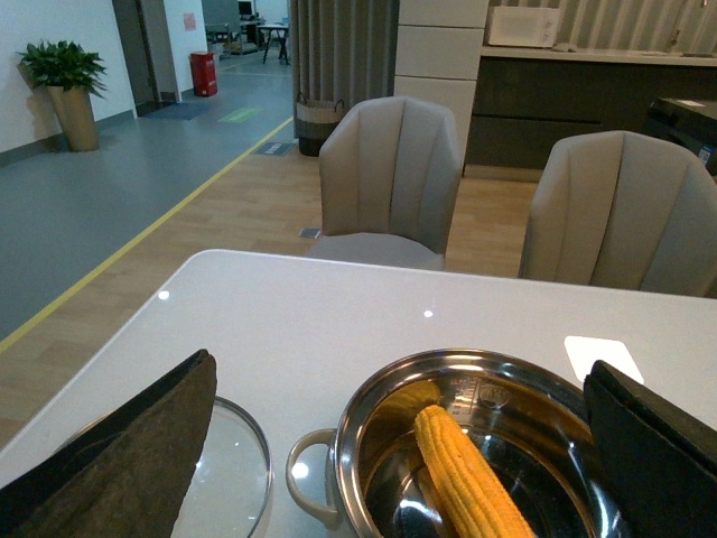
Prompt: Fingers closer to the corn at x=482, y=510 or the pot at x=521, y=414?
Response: The corn.

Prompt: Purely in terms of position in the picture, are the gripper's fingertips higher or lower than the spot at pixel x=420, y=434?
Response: Higher.

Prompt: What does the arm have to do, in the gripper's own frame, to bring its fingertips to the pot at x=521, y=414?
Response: Right: 0.143 m, down: 0.247 m, forward: 0.214 m.

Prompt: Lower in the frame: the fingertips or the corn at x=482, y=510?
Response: The corn at x=482, y=510.

